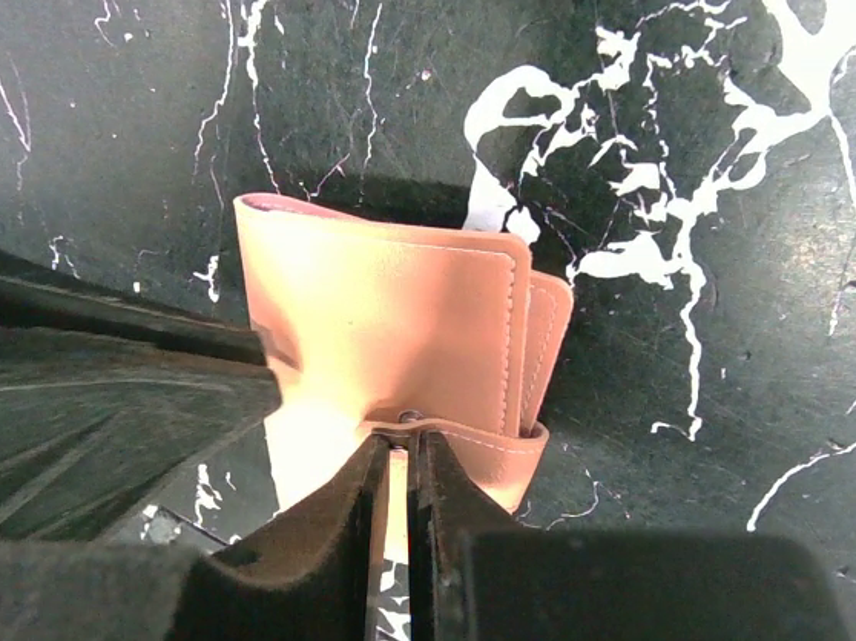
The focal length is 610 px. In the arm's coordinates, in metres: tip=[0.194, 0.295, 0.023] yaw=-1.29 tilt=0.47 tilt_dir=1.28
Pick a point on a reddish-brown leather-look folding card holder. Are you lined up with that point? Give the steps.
Reddish-brown leather-look folding card holder: at (390, 325)
Where the gripper would land: (402, 438)
Gap right in the image ≈ -0.005 m
Gap up in the image ≈ 0.030 m
Image right, in the arm's axes = (cos(yaw), sin(yaw)) = (cos(-1.29), sin(-1.29)) = (0.277, -0.961)
Image up, in the arm's axes = (-sin(yaw), cos(yaw)) = (0.961, 0.277)
Move = gap right × image right + gap up × image up = -0.005 × (0.277, -0.961) + 0.030 × (0.961, 0.277) = (0.027, 0.013) m
Goal = tip + move = (0.194, 0.295) + (0.027, 0.013) = (0.221, 0.308) m
Length of the move = √(0.027² + 0.013²) = 0.030 m
Lined up (within 0.02 m)? 0.030 ≥ 0.02, so no
